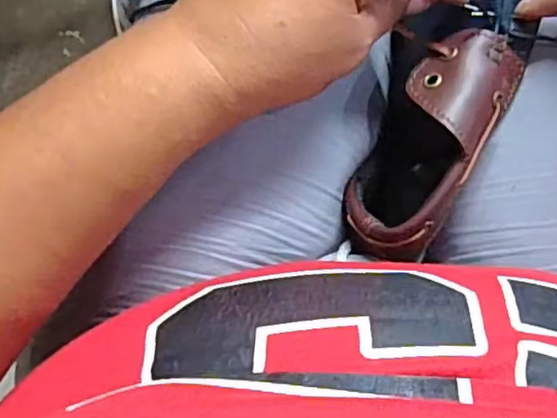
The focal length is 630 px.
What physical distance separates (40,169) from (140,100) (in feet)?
0.133

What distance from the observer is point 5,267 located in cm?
23.3

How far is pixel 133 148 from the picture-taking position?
0.237m

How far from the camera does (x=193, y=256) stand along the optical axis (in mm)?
300

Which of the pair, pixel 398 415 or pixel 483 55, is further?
pixel 483 55

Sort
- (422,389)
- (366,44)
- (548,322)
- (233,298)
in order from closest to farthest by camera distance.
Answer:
1. (422,389)
2. (548,322)
3. (233,298)
4. (366,44)

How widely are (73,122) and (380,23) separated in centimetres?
12.9

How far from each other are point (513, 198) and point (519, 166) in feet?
0.055

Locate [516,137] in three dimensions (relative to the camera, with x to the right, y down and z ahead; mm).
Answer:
(119, -36, 300)

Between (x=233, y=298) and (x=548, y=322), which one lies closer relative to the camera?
(x=548, y=322)

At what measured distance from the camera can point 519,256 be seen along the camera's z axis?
301 millimetres

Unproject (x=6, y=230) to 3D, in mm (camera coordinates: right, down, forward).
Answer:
(-90, 7, 233)

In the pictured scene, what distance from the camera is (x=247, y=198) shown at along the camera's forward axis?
0.300 metres

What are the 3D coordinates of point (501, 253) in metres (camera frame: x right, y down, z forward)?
(0.112, 0.023, 0.304)

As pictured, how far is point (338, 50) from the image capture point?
0.821 feet

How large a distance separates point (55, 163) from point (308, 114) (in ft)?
0.382

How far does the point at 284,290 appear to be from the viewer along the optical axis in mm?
230

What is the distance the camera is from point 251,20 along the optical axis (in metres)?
0.237

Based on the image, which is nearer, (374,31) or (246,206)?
(374,31)

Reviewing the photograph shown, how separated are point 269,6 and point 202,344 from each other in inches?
4.86

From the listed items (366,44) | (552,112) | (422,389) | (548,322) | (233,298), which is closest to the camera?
(422,389)

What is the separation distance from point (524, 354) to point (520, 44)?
0.161m

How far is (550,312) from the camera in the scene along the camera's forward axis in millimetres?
218
